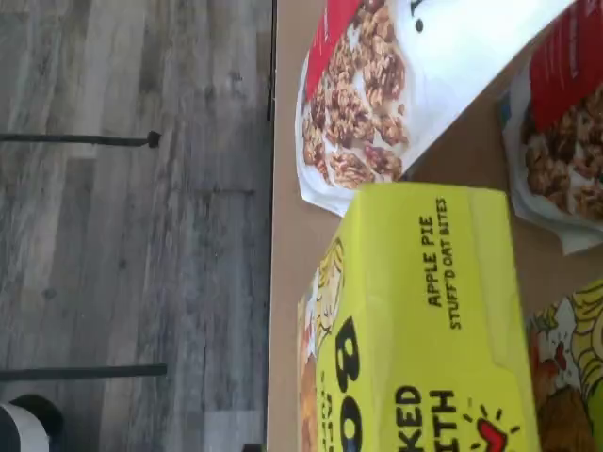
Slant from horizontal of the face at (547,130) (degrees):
84
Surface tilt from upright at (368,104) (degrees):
12
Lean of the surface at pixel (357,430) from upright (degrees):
10
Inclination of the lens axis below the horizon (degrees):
66
